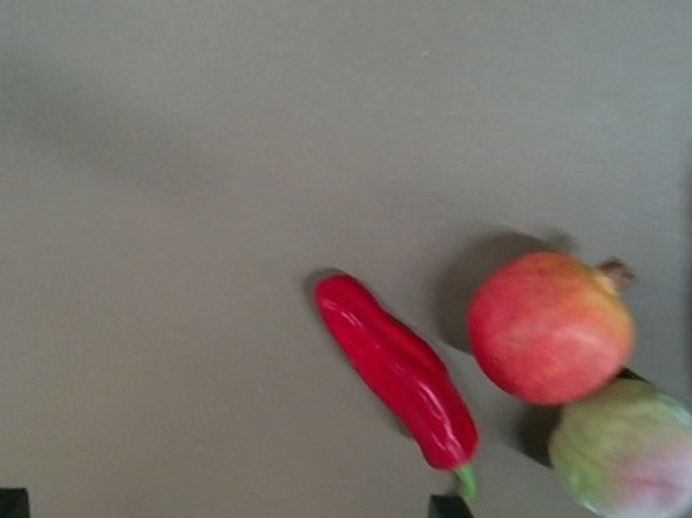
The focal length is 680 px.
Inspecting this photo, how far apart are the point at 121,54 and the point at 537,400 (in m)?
0.287

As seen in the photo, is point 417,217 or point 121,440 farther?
point 121,440

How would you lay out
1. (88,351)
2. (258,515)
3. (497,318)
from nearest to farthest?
(497,318) → (88,351) → (258,515)

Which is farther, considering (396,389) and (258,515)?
(258,515)

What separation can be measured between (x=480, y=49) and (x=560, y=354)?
15.9 centimetres

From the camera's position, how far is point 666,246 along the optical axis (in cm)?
39.1

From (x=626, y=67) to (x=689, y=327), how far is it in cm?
15.3

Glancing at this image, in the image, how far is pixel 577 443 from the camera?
0.382m

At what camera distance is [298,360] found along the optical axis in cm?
41.7

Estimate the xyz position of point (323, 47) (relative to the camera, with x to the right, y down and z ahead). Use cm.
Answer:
(-1.3, -11.1, 35.9)

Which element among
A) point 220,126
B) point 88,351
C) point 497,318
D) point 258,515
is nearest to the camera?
point 497,318

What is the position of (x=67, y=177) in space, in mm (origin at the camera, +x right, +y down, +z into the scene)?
(-163, -48, 381)

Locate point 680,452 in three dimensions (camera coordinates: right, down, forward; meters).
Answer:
(0.173, 0.101, 0.367)

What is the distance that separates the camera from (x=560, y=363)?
0.338 meters

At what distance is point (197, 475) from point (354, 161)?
235 mm

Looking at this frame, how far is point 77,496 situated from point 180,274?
18.7 cm

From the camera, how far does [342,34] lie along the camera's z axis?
35.7cm

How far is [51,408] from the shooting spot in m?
0.429

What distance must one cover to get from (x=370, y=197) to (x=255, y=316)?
100mm

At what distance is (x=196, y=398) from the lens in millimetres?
426

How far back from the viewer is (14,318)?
1.342 feet

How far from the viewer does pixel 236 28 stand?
0.356 m
